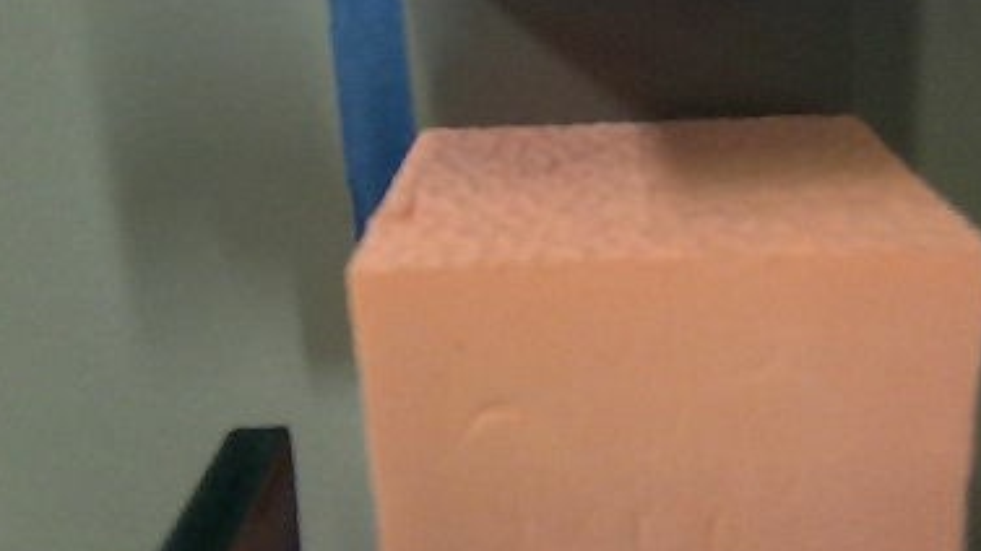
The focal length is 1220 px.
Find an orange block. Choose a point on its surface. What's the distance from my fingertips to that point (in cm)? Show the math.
Where the fingertips would meet: pixel (660, 449), depth ≈ 15.9 cm
Orange block: pixel (670, 354), depth ≈ 11.1 cm
Ahead = object depth - fingertip depth = 11.1 - 15.9 = -4.8 cm
Right of the fingertips ≈ -0.3 cm
Down from the fingertips ≈ -2.0 cm
Distance = √(ahead² + right² + down²) = √((-4.8)² + (-0.3)² + (-2.0)²) = 5.2 cm
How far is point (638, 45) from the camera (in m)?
0.163
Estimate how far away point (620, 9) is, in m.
0.162
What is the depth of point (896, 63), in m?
0.164
